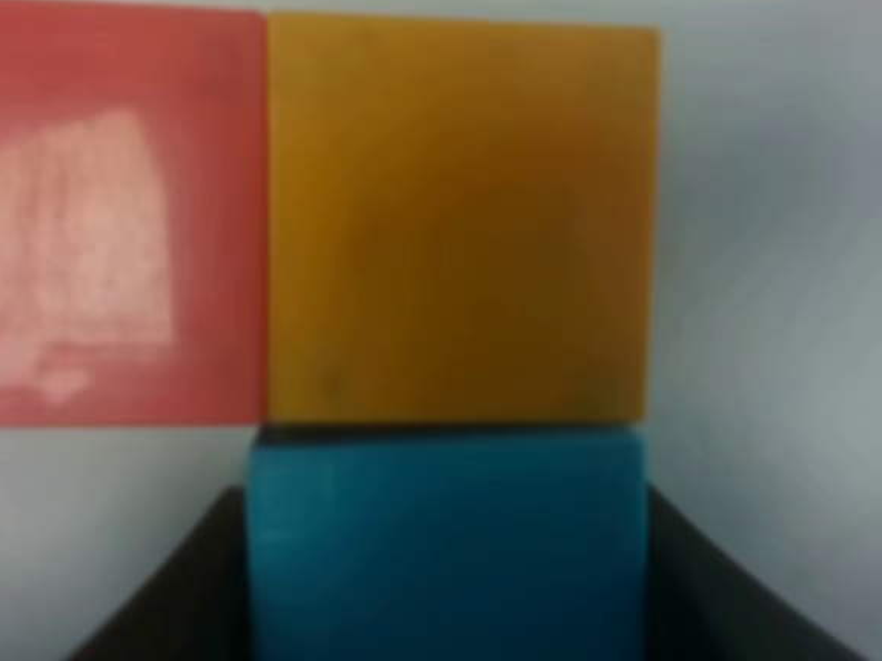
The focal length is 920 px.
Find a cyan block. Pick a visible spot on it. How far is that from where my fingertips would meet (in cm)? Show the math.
Where the fingertips would meet: at (422, 535), depth ≈ 12.0 cm
Cyan block: at (444, 540), depth ≈ 10.1 cm
Ahead = object depth - fingertip depth = 10.1 - 12.0 = -1.9 cm
Right of the fingertips ≈ 0.2 cm
Down from the fingertips ≈ -0.4 cm
Total distance = √(ahead² + right² + down²) = √((-1.9)² + 0.2² + (-0.4)²) = 2.0 cm
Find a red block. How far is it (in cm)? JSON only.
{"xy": [76, 206], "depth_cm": 9.6}
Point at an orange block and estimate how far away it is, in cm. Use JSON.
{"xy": [460, 217], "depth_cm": 9.7}
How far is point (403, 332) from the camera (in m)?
0.10
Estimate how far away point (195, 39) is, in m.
0.10
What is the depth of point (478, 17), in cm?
13.3
